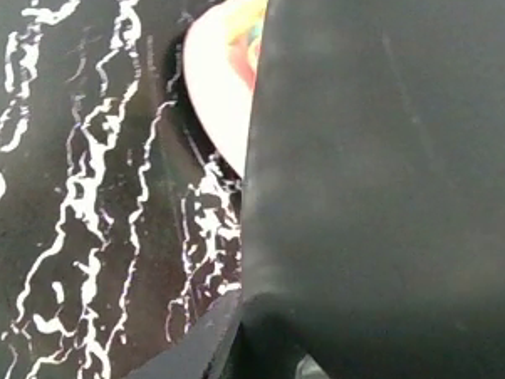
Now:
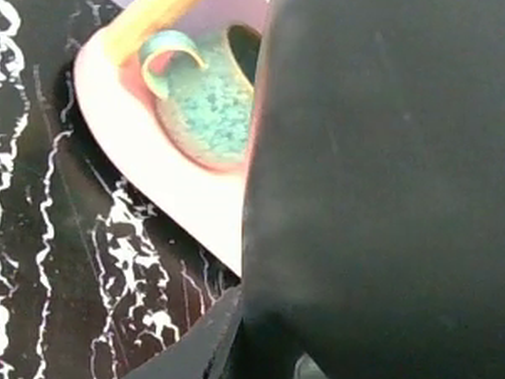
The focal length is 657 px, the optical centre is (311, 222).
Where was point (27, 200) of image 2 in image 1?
[128, 162]
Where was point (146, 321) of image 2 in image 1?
[221, 290]
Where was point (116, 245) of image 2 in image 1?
[202, 215]
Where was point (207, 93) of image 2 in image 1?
hidden
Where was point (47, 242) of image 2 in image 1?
[141, 204]
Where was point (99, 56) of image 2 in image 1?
[210, 32]
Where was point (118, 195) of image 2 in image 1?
[210, 167]
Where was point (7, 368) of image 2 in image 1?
[93, 315]
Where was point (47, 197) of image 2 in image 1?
[146, 161]
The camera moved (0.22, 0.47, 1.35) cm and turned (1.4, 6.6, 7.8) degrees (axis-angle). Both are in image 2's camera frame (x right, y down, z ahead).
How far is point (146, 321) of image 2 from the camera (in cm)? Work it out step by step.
Match in image 1: (221, 290)
Lens distortion: small
Corrected for the turn = (221, 290) rotated by (-1.4, -6.6, -7.8) degrees = (154, 325)
Parallax in x = 154 - 146 = 8 px, too small to triangulate
Depth: about 44.0 cm
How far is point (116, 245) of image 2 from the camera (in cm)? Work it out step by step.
Match in image 1: (202, 215)
Lens distortion: small
Corrected for the turn = (202, 215) rotated by (-1.4, -6.6, -7.8) degrees = (124, 252)
Parallax in x = 124 - 116 = 8 px, too small to triangulate
Depth: about 45.1 cm
